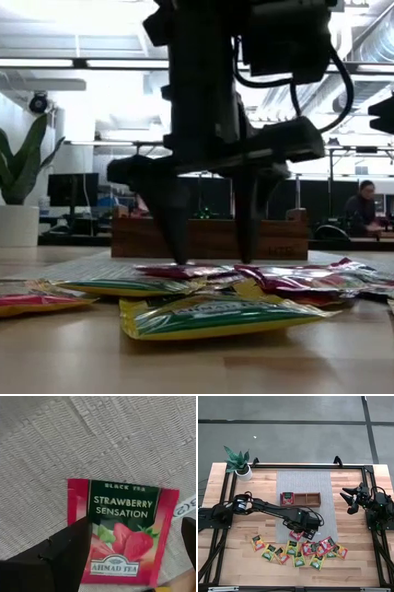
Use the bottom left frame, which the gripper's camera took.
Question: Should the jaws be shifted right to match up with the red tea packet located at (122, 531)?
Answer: no

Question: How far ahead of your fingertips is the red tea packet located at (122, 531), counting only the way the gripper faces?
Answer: roughly 6 mm

